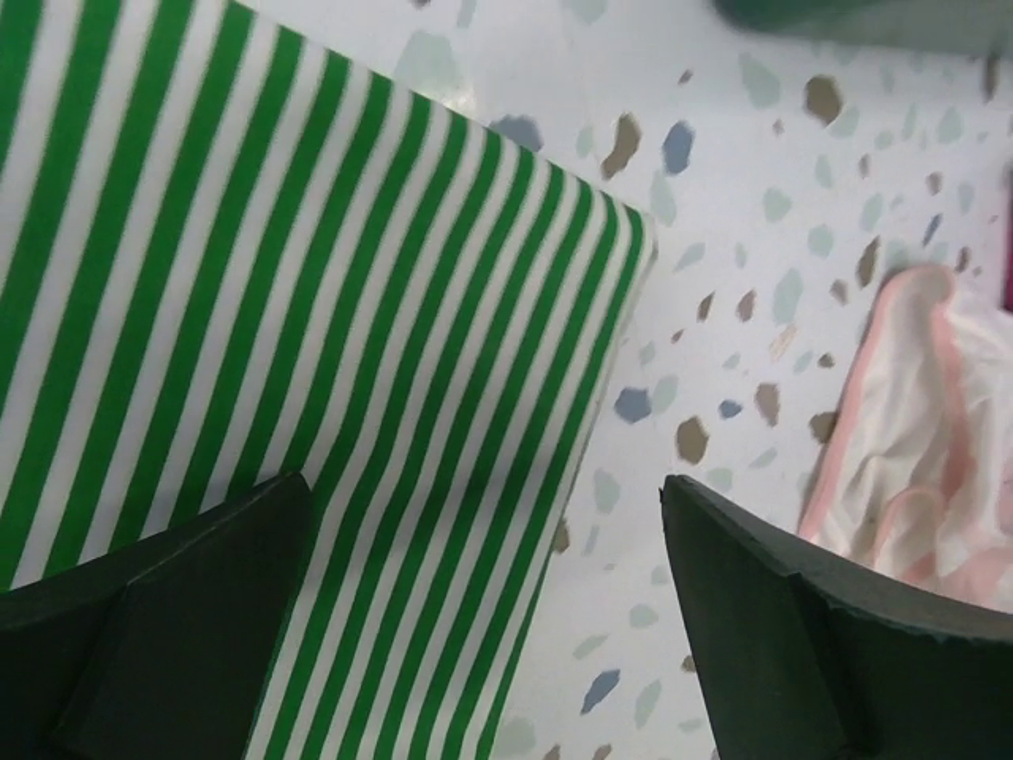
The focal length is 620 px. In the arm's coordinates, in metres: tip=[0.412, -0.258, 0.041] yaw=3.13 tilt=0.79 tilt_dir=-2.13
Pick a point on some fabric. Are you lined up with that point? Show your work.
Fabric: at (276, 265)
Where the gripper would land if lowered straight down: (443, 458)
Offset right in the picture ≈ -0.041 m
Offset up in the picture ≈ 0.053 m
Picture right, in the arm's axes = (cos(yaw), sin(yaw)) = (cos(3.13), sin(3.13)) = (-1.000, 0.012)
Picture up, in the arm's axes = (-sin(yaw), cos(yaw)) = (-0.012, -1.000)
Move = offset right · picture right + offset up · picture up = -0.041 · (-1.000, 0.012) + 0.053 · (-0.012, -1.000) = (0.040, -0.053) m
New position = tip + move = (0.412, -0.258) + (0.040, -0.053) = (0.452, -0.311) m
Length of the move = √(0.040² + (-0.053)²) = 0.066 m
Lined up (within 0.02 m)? 0.066 ≥ 0.02, so no
